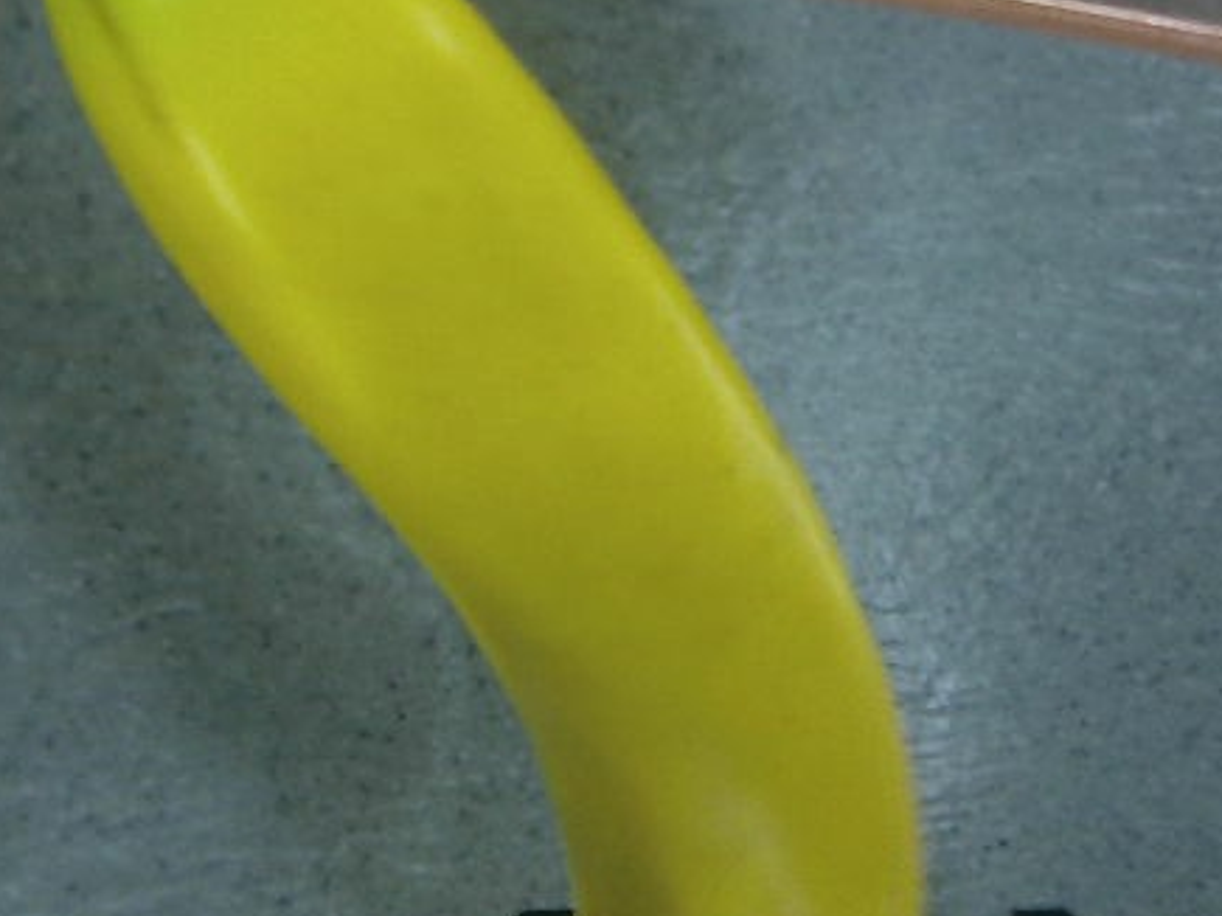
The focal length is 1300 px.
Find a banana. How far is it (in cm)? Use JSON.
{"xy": [360, 184], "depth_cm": 11.9}
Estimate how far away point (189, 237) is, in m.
0.12
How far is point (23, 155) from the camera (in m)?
0.14
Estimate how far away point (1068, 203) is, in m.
0.16
